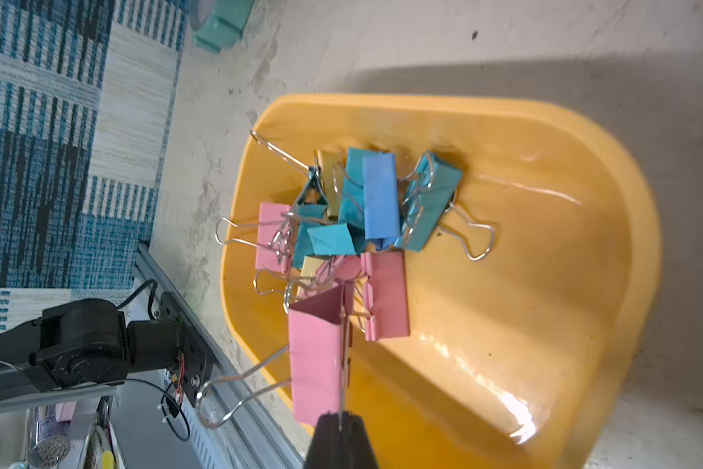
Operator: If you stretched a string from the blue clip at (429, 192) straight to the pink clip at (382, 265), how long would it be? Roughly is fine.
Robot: 5cm
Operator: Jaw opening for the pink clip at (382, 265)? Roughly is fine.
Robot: 3cm
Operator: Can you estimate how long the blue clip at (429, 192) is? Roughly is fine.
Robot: 5cm
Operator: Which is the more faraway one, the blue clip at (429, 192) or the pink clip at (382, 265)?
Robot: the pink clip
